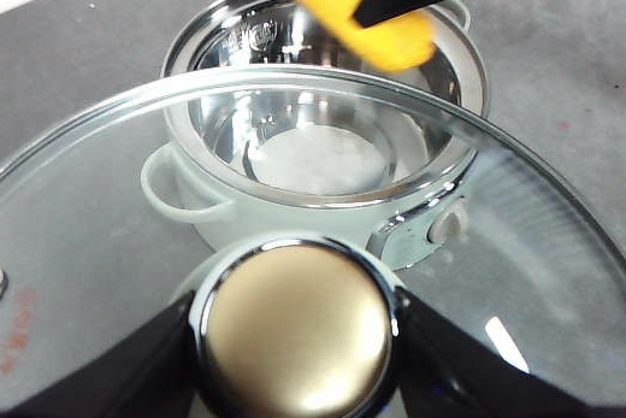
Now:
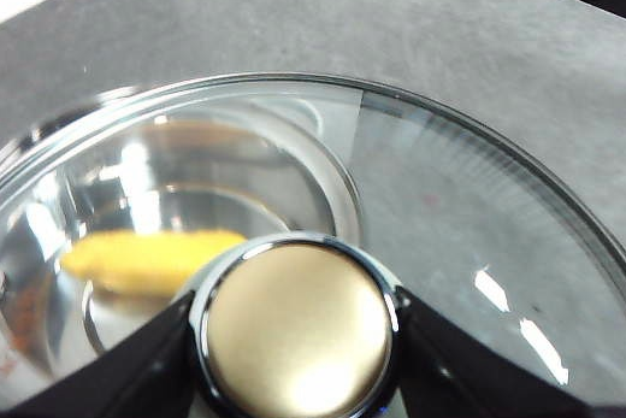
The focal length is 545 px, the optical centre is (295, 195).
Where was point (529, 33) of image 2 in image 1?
out of view
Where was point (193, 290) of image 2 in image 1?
moved
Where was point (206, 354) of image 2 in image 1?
moved
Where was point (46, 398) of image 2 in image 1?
on the gripper
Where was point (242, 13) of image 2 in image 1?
out of view
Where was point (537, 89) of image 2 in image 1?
out of view
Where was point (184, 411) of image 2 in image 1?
on the gripper
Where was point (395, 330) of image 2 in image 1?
moved
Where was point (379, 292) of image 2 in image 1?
moved
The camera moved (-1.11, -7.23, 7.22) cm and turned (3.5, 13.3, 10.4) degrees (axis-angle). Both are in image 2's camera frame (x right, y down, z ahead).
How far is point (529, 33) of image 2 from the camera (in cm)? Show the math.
In image 1: out of view, so can't triangulate
Depth by eye ≈ 71.1 cm
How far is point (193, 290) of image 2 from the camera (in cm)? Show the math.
In image 1: it moved, so can't triangulate
Depth by eye ≈ 12.3 cm
